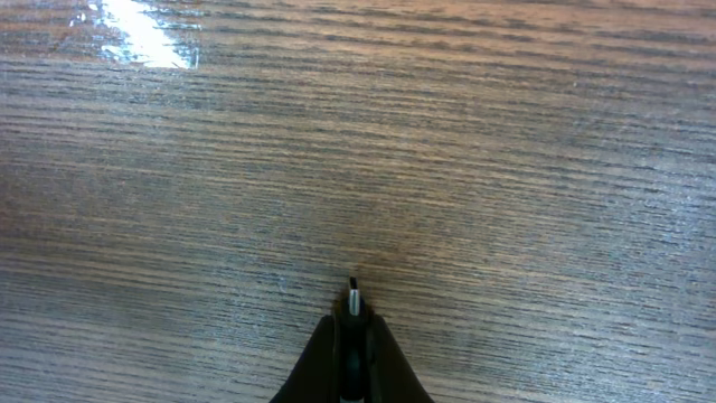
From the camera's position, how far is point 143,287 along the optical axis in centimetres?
10.0

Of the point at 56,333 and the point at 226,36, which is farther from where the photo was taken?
the point at 56,333

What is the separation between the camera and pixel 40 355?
10.9 cm

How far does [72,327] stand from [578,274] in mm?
140

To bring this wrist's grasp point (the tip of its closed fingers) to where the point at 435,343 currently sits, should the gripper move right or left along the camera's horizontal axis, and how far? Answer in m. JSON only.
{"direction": "right", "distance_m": 0.022}

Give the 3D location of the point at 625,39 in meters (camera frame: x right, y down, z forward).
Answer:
(0.058, -0.034, 0.077)

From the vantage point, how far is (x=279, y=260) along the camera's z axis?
0.310 ft

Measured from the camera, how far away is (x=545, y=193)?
0.085 metres

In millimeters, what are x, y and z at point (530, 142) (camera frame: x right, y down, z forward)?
(40, -13, 83)

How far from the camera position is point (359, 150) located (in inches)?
3.42

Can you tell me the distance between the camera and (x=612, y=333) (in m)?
0.090

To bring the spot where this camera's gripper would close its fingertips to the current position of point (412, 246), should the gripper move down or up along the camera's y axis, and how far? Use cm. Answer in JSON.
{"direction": "up", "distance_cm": 2.3}

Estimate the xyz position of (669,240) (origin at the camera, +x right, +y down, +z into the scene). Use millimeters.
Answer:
(74, 9, 84)

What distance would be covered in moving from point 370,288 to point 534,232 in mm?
42

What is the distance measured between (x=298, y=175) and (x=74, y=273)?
72 millimetres

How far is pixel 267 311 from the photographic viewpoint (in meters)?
0.098

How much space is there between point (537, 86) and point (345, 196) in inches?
1.98

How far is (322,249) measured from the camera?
0.093m

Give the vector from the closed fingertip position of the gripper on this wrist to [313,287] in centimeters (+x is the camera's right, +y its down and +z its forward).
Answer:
(-1.0, -1.2, 0.0)

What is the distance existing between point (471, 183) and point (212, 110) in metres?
0.065

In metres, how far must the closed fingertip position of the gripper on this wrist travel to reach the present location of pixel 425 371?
0.022

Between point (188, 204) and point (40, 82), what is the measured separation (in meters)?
0.048

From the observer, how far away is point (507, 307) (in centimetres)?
9.1

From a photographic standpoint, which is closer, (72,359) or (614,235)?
(614,235)
